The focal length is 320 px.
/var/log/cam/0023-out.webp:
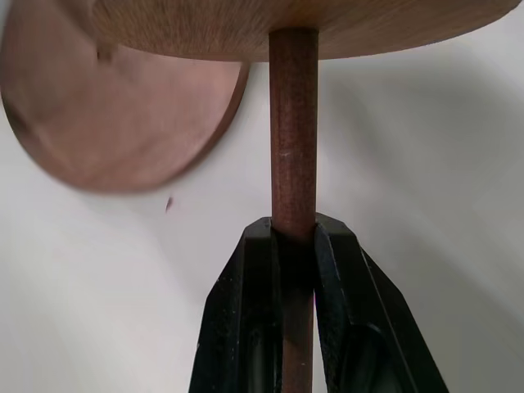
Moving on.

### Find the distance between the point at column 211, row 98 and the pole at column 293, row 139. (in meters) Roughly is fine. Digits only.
0.09

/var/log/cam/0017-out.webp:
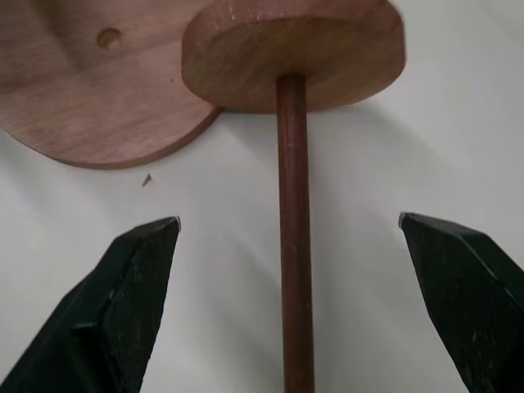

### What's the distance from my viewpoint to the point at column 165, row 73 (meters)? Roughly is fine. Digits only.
0.17

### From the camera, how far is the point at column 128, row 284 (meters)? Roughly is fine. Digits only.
0.06

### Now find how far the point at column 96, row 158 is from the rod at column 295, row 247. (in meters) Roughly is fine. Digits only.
0.11

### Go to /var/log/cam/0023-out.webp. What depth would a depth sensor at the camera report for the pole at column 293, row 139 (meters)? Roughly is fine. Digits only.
0.08

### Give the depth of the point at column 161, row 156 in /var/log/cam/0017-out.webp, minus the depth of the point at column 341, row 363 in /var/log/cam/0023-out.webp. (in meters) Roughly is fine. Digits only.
0.11

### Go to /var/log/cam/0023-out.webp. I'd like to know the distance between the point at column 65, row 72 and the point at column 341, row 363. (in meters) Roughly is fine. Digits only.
0.20

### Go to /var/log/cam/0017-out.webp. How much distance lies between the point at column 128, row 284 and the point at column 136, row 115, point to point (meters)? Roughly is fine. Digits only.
0.12

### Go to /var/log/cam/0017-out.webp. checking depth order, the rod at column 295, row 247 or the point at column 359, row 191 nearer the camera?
rod at column 295, row 247

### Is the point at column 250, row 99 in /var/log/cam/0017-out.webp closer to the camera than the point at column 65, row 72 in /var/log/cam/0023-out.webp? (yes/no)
Yes

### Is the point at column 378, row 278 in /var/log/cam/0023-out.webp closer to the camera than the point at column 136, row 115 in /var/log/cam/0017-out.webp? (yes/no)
Yes

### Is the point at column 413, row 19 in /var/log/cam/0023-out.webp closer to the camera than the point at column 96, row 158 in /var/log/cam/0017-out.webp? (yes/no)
Yes

